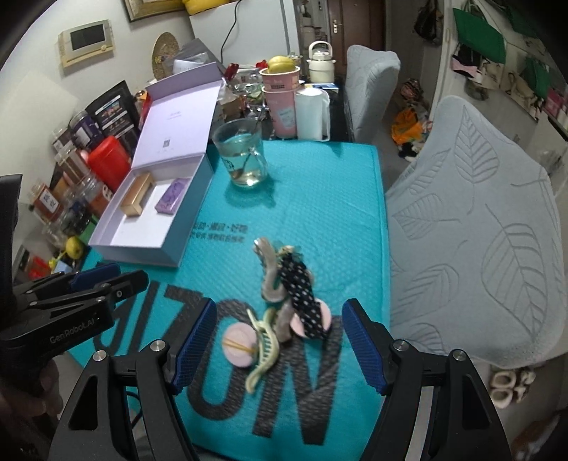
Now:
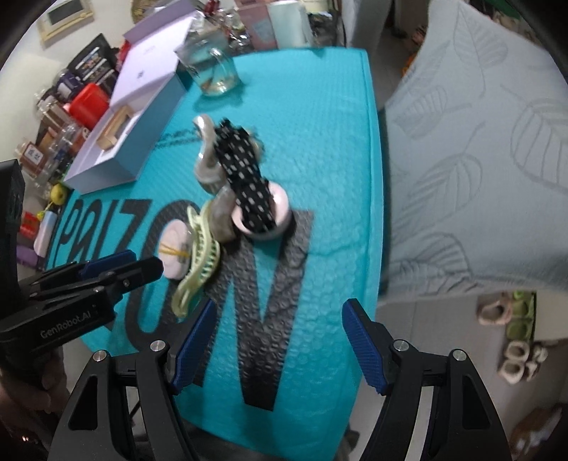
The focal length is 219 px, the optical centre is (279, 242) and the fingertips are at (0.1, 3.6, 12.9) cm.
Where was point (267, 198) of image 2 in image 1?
[321, 316]
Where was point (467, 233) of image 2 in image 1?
[443, 325]
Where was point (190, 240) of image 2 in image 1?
[257, 340]
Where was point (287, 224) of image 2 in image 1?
[329, 328]
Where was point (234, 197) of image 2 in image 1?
[293, 312]
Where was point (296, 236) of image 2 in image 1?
[333, 334]
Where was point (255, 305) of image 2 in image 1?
[308, 381]
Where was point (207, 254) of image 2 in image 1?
[275, 351]
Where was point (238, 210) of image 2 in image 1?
[297, 322]
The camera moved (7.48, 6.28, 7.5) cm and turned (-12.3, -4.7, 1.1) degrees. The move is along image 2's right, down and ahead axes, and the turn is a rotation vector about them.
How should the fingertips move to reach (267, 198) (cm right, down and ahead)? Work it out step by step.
Same point in image 1: (321, 316)
Lens distortion: small
Corrected for the turn = (321, 316) rotated by (12.3, 4.7, -1.1) degrees = (339, 266)
Parallax in x = 339 - 267 = 72 px
Pixels from centre = 339 - 279 = 60 px
Depth = (focal length · move right - pixels from centre · move ahead) / parallax = (219 · 7.48 - 60 · 7.5) / 72 = (1638.12 - 450) / 72 = 1188.12 / 72 = 16.5 cm
Right of the camera = (x - centre x) · depth / focal length = (267 - 279) · 16.5 / 219 = -0.9 cm
Down from the camera = (y - centre y) · depth / focal length = (198 - 242) · 16.5 / 219 = -3.3 cm
Offset = (right, down, depth) - fingertips = (-0.9, -3.3, 16.5) - (0.1, 3.6, 12.9) = (-1.0, -6.9, 3.6) cm
Between the fingers? no
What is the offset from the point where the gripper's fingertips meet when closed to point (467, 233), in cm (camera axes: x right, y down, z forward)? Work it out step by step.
Same point in image 1: (443, 325)
Lens distortion: too large to triangulate
Depth ≈ 12.5 cm
Right of the camera ≈ 14.7 cm
Down from the camera ≈ -0.7 cm
Offset = (right, down, depth) - fingertips = (14.7, -0.7, 12.5) - (0.1, 3.6, 12.9) = (14.6, -4.3, -0.4) cm
Between the fingers? no
